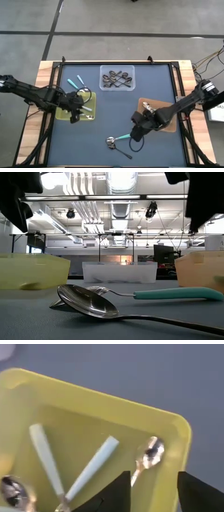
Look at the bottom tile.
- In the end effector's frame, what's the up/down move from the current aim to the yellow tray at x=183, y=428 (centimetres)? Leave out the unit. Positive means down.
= -1.0
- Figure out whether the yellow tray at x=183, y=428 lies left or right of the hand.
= right
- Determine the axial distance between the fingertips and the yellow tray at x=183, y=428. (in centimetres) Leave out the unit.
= 8.4
